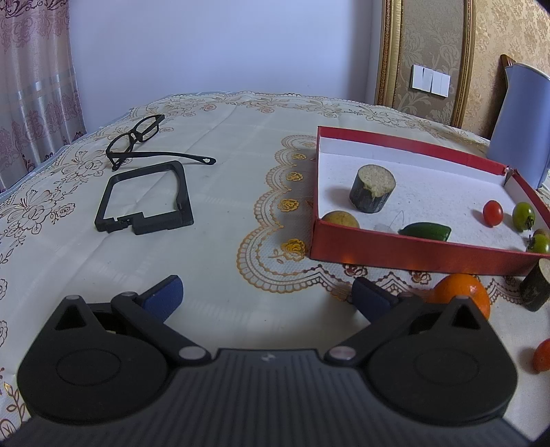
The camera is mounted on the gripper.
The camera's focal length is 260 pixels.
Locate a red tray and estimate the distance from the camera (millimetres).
x=413, y=253, 150 mm
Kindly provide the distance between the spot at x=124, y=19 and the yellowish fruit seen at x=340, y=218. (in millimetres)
1085
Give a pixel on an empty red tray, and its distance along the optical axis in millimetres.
no empty red tray visible
